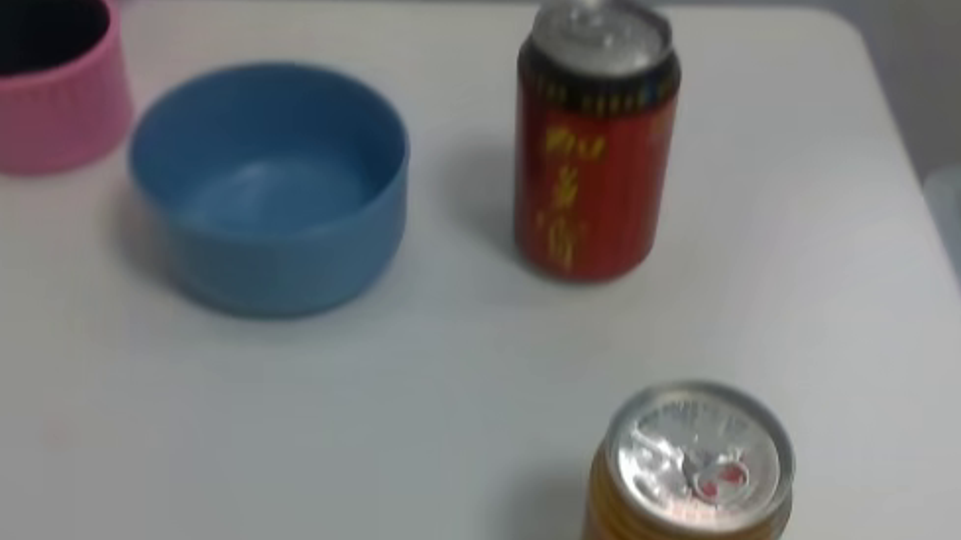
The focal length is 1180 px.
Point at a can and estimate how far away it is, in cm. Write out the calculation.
Position in the image: (600, 71)
Opposite edges: (518, 134), (671, 136)
Size in the image = √((671 - 518)² + (136 - 134)²) = 153 px
Real size ≈ 6.3 cm
Depth = focal length × real size / size in the image = 1180 × 6.3 / 153 = 48.6 cm
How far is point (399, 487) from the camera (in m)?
0.461
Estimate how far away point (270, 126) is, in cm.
54.4
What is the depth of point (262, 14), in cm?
64.2
